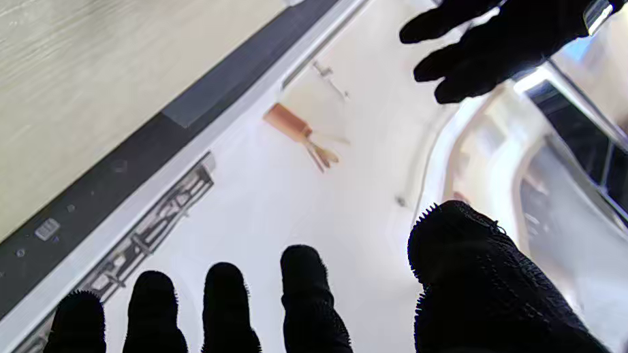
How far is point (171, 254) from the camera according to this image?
1.498ft

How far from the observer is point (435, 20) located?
29.5 cm

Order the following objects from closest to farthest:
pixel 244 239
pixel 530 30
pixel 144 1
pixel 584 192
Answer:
pixel 530 30
pixel 144 1
pixel 244 239
pixel 584 192

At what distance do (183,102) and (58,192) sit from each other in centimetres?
23.6

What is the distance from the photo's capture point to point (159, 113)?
0.540m

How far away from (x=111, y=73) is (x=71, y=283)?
252 mm

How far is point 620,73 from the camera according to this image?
159.0 cm

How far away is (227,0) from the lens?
17.12 inches

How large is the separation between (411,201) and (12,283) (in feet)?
2.092

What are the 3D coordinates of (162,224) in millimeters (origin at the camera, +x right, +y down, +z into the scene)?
(-201, 64, 467)

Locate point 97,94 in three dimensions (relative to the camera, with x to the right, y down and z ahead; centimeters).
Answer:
(-19.9, -7.7, 32.2)

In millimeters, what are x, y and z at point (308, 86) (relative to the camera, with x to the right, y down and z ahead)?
(-14, -168, 720)

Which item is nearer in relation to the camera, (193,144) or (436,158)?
(193,144)

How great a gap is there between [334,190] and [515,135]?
1.958 ft

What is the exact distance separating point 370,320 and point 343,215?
0.170m

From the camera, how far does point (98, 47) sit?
272 mm

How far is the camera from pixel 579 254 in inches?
37.30

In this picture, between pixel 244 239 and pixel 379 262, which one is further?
pixel 379 262

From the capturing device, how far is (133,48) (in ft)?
1.053

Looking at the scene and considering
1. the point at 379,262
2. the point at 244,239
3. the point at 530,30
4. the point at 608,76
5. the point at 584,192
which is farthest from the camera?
the point at 608,76

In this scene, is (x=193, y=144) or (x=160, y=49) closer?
(x=160, y=49)

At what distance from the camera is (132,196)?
463 mm

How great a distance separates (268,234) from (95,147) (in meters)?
0.261
